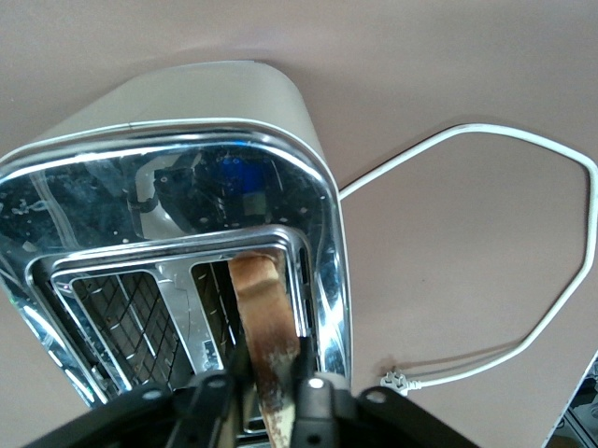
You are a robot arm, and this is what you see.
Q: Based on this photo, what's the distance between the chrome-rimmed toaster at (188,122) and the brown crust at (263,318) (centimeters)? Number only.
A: 7.9
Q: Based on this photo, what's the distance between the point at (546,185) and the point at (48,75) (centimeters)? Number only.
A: 45.4
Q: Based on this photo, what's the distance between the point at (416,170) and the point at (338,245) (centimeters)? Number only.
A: 21.2
